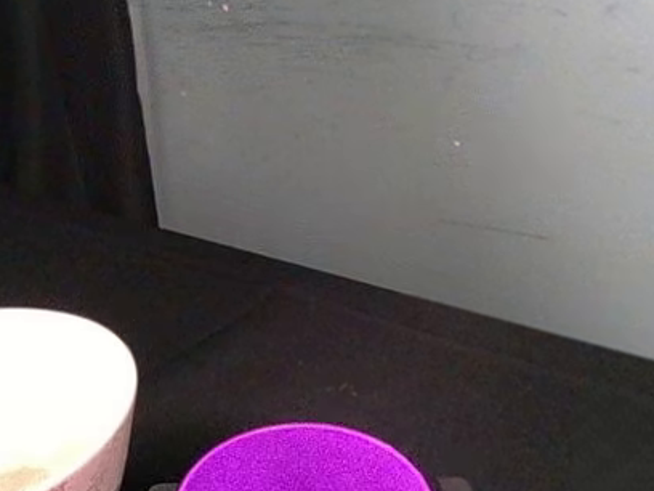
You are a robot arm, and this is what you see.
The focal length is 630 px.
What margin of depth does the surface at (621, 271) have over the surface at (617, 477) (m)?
0.382 metres
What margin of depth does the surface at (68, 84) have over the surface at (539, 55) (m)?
0.237 metres
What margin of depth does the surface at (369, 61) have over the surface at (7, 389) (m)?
0.481 metres
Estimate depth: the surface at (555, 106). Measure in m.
0.653 metres
